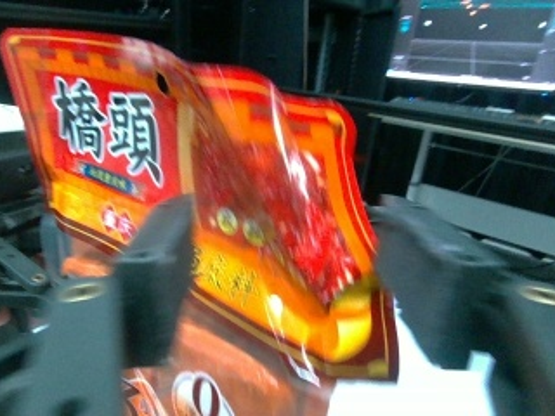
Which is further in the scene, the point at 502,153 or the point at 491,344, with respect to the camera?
the point at 502,153

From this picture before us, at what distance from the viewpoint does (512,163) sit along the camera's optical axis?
1.796 metres

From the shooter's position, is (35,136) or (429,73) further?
(429,73)

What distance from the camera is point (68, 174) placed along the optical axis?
16.6 cm

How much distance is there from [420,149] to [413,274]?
176.9 cm

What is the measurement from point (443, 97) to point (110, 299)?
1.759 meters

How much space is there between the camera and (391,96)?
5.592 feet

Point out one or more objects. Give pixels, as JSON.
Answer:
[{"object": "packet", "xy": [228, 174]}]

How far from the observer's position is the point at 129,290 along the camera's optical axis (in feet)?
0.231

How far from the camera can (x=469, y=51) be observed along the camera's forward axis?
4.955 feet

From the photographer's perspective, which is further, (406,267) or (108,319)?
(406,267)

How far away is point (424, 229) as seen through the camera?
8.6cm

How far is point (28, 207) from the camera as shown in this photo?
0.687 ft

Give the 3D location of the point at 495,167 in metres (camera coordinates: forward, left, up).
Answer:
(1.833, -1.011, 0.190)

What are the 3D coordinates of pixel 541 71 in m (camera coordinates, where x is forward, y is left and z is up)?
(1.423, -0.948, 0.490)

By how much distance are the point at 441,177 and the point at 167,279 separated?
2.063 meters

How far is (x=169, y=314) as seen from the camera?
7.4cm

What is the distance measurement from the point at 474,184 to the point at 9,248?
203.7 cm
